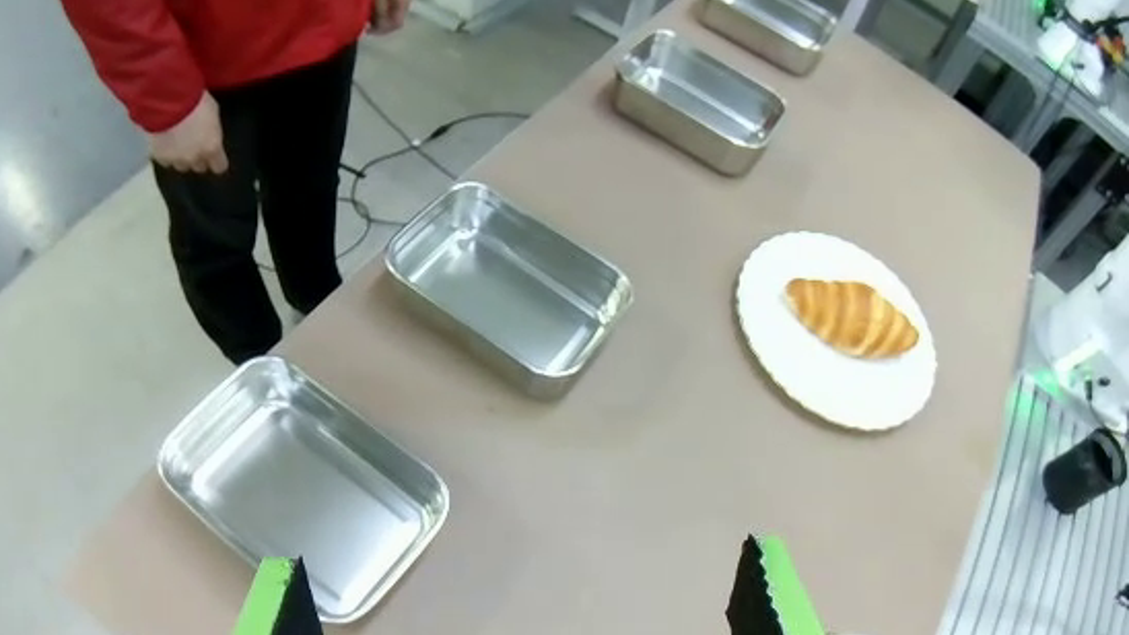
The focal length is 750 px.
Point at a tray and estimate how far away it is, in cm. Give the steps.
Position in the image: (275, 462)
Edge pixels: (245, 556), (357, 415)
Span in the image = √((357 − 245)² + (556 − 415)²) = 180 px
Physical span ≈ 12.8 cm
Distance from the camera = focal length × physical span / span in the image = 750 × 12.8 / 180 = 53.3 cm
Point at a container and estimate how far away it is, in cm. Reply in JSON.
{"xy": [732, 106], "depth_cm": 81.0}
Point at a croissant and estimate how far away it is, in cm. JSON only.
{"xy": [847, 316], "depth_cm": 63.6}
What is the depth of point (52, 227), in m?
1.734
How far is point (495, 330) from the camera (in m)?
0.626
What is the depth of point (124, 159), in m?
1.870
